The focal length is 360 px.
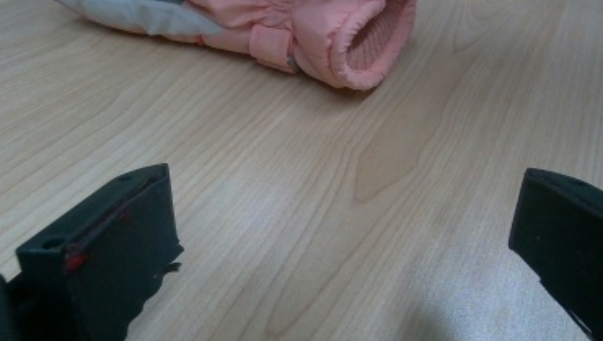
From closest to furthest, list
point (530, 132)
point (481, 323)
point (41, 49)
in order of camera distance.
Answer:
point (481, 323) → point (530, 132) → point (41, 49)

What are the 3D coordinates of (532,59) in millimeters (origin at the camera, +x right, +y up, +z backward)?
(136, 65, -203)

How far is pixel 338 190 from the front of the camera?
14.2 centimetres

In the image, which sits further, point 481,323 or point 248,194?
point 248,194

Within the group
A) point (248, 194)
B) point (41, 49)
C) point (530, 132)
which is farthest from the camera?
point (41, 49)

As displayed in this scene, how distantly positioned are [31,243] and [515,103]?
20.0cm

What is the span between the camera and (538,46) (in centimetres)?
21.3

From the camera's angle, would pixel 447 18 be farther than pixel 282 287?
Yes

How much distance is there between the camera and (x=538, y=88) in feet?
0.609

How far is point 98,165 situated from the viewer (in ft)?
0.491

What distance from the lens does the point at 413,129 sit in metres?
0.165

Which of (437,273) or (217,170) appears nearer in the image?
(437,273)

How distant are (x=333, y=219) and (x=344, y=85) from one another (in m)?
0.071

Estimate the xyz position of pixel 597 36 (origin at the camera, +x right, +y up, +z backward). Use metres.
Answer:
(0.191, 0.086, -0.221)

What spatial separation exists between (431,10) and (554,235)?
0.207 m

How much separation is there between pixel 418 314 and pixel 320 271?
0.034m

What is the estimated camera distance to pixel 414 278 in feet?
0.391

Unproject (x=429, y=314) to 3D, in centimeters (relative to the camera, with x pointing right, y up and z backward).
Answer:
(4.1, -4.6, -11.2)

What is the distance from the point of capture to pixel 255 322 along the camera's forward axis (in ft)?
0.361

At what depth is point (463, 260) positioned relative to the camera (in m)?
0.123

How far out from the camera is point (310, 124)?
0.167 metres

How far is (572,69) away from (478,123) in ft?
0.276
